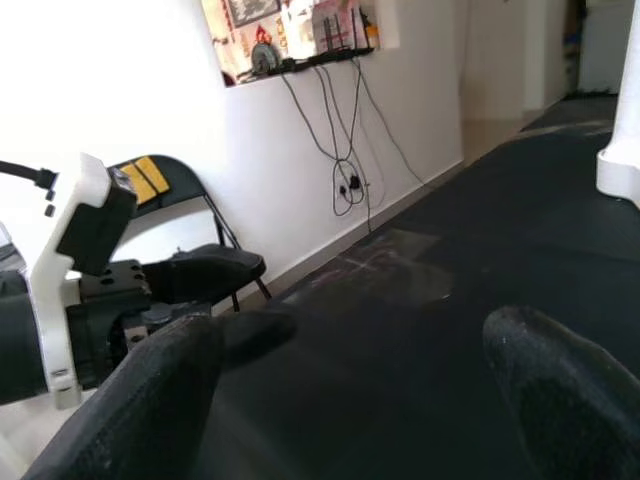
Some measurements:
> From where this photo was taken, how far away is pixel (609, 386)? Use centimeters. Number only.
6.7
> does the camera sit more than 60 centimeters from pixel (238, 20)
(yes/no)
yes
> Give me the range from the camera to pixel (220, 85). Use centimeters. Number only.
126.3
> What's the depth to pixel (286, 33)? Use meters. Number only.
1.363
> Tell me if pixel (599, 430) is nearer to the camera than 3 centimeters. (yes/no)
no
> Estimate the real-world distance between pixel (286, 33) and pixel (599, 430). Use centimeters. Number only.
149.4
